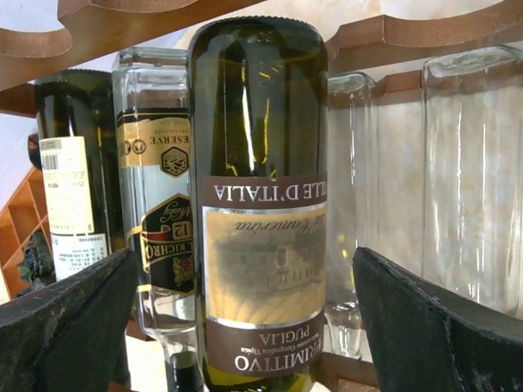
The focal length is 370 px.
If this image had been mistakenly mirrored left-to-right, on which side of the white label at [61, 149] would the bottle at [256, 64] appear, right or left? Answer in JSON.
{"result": "left"}

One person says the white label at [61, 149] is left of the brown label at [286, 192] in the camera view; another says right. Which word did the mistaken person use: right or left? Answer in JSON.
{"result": "right"}

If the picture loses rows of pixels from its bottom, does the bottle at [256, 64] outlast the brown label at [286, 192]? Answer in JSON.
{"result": "yes"}

